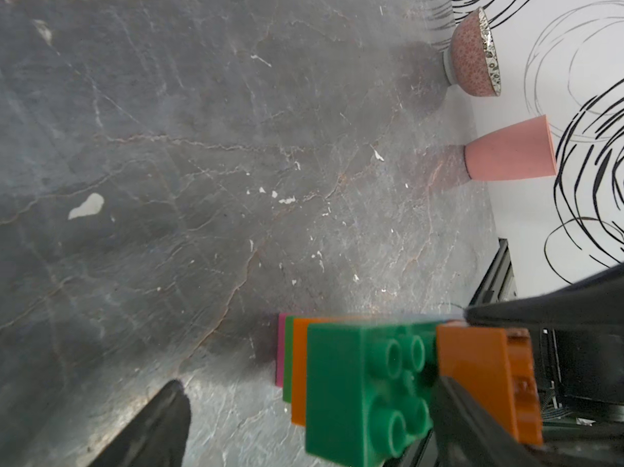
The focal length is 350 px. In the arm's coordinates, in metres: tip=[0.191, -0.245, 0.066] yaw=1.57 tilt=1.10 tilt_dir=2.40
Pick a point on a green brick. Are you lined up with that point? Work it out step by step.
Green brick: at (353, 390)
Going straight down, the gripper lands at: (308, 389)
Offset right in the picture ≈ 0.002 m
Offset up in the picture ≈ 0.001 m
Picture right, in the arm's axes = (cos(yaw), sin(yaw)) = (cos(1.57), sin(1.57)) = (0.001, 1.000)
Picture up, in the arm's axes = (-sin(yaw), cos(yaw)) = (-1.000, 0.001)
Move = offset right · picture right + offset up · picture up = 0.002 · (0.001, 1.000) + 0.001 · (-1.000, 0.001) = (-0.001, 0.002) m
New position = tip + move = (0.191, -0.245) + (-0.001, 0.002) = (0.190, -0.243) m
Length of the move = √((-0.001)² + 0.002²) = 0.002 m
Lined up (within 0.02 m)? 0.002 < 0.02, so yes
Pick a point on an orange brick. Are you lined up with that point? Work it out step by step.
Orange brick: at (487, 373)
Going straight down, the gripper lands at: (308, 389)
Offset right in the picture ≈ 0.032 m
Offset up in the picture ≈ 0.003 m
Picture right, in the arm's axes = (cos(yaw), sin(yaw)) = (cos(1.57), sin(1.57)) = (0.001, 1.000)
Picture up, in the arm's axes = (-sin(yaw), cos(yaw)) = (-1.000, 0.001)
Move = offset right · picture right + offset up · picture up = 0.032 · (0.001, 1.000) + 0.003 · (-1.000, 0.001) = (-0.003, 0.032) m
New position = tip + move = (0.191, -0.245) + (-0.003, 0.032) = (0.188, -0.213) m
Length of the move = √((-0.003)² + 0.032²) = 0.032 m
Lined up (within 0.02 m)? 0.032 ≥ 0.02, so no
